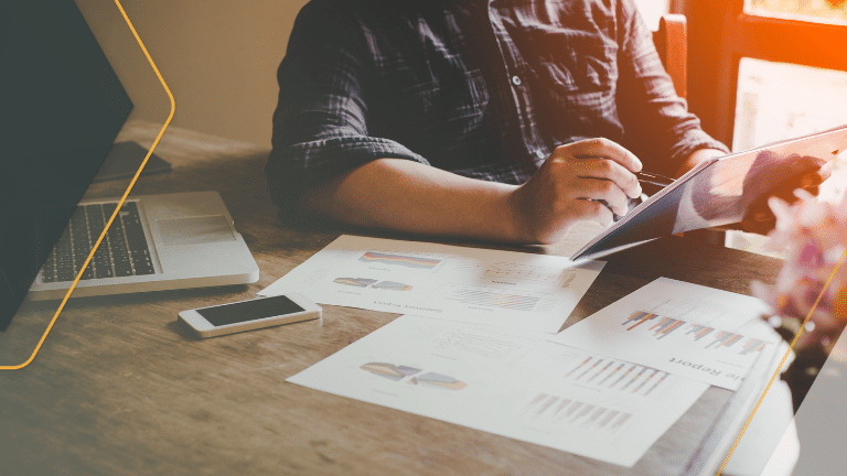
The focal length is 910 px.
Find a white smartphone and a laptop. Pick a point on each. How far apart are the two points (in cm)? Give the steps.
White smartphone: pixel (250, 314), depth ≈ 76.0 cm
Laptop: pixel (147, 247), depth ≈ 88.2 cm
Difference across the image ≈ 13.5 cm
Depth difference = 88.2 - 76.0 = 12.2 cm
Straight-line distance = √(difference across the image² + depth difference²) = √(13.5² + 12.2²) = 18.2 cm
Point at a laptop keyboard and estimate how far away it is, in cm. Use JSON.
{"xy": [109, 251], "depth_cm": 85.8}
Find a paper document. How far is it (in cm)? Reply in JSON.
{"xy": [510, 385], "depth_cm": 65.4}
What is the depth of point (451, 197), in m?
0.96
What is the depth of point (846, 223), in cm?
67.3
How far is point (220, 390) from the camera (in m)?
0.66
